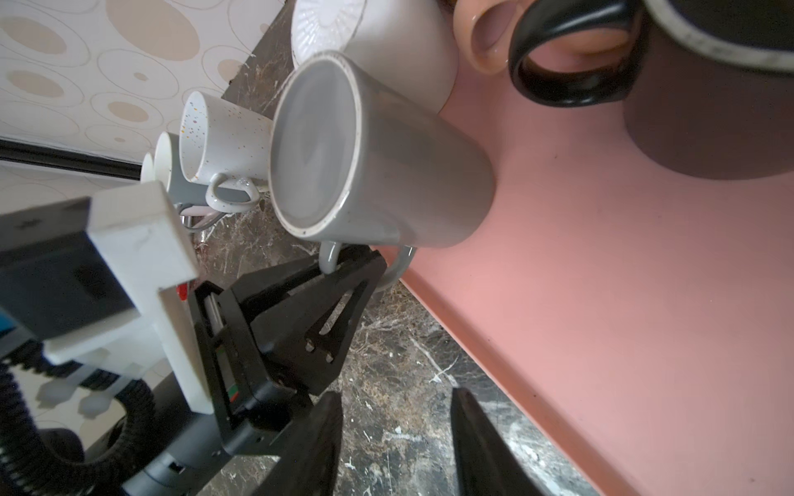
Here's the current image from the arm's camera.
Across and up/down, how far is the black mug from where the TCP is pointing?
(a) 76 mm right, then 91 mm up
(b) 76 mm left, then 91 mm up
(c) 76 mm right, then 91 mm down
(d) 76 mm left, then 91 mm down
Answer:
a
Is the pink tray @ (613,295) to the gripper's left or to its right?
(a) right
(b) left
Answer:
a
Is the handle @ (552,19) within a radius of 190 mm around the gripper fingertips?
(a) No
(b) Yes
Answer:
b
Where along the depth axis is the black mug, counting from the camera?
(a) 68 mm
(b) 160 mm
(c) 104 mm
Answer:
a
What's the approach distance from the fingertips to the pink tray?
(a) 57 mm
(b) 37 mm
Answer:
a
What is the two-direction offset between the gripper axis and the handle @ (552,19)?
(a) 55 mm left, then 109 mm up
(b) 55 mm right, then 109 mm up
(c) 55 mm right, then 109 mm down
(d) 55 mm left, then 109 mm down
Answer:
b
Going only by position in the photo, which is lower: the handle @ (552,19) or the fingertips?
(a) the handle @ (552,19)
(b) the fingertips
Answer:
b
